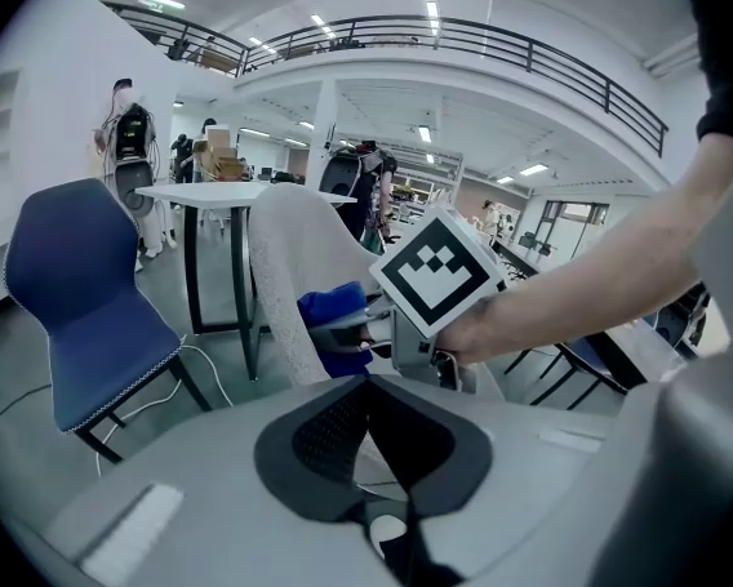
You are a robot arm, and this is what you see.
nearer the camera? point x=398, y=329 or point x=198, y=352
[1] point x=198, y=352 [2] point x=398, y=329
[2] point x=398, y=329

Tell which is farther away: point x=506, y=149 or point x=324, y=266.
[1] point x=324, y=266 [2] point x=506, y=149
[2] point x=506, y=149

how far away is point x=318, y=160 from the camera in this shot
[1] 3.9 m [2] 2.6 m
[2] 2.6 m

